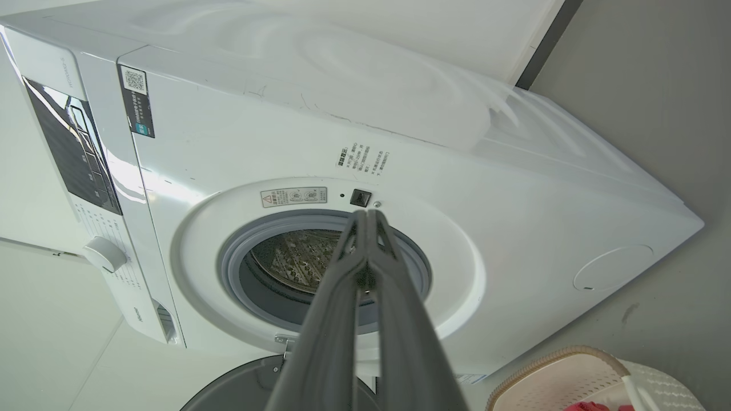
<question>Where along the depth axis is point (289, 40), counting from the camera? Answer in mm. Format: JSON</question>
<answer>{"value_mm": 412}</answer>
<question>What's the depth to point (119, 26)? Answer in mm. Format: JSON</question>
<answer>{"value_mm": 271}</answer>
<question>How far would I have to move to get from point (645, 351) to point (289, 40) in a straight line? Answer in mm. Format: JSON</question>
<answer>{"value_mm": 713}</answer>
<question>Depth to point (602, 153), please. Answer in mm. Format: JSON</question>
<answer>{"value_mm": 446}</answer>
